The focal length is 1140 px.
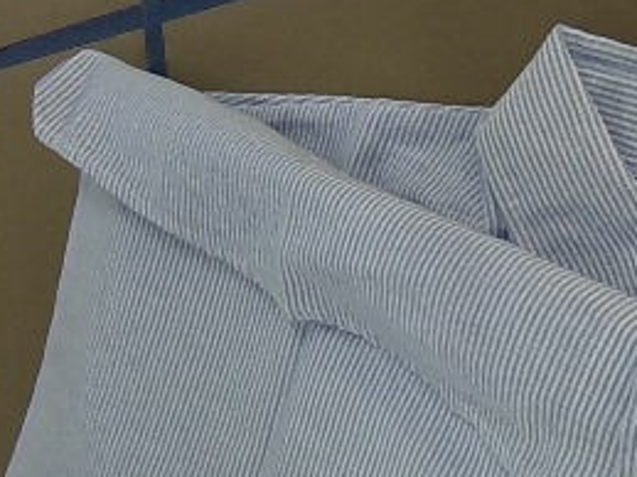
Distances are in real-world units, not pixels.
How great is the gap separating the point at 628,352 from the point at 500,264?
1.98 inches

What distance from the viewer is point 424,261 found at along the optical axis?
1.177 ft

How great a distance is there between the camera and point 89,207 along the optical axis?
0.478 meters

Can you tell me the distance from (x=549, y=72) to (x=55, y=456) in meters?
0.262

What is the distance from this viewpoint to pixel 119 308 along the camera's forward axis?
46.6 cm

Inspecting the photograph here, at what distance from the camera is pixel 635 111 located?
347 millimetres

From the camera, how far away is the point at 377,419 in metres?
0.396

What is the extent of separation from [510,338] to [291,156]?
104 millimetres

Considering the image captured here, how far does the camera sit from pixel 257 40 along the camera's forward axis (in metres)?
0.437

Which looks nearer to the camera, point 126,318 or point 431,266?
point 431,266

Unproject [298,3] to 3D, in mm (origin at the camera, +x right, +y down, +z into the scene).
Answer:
(-6, -85, 425)

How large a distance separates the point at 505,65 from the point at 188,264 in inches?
5.81

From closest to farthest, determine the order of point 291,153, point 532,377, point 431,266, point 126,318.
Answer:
point 532,377 < point 431,266 < point 291,153 < point 126,318

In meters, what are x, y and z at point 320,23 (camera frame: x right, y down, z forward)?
(0.001, -0.077, 0.419)

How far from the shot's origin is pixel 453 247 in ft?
1.161

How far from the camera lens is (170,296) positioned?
0.451 m

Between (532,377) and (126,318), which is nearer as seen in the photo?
(532,377)

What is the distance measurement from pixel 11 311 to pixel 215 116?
0.540 ft

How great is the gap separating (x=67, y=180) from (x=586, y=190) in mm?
236

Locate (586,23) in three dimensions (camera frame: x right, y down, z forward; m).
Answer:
(0.085, -0.068, 0.360)

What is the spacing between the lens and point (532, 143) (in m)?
0.364

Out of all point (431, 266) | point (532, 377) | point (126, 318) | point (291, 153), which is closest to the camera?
point (532, 377)

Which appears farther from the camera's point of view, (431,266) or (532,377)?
(431,266)
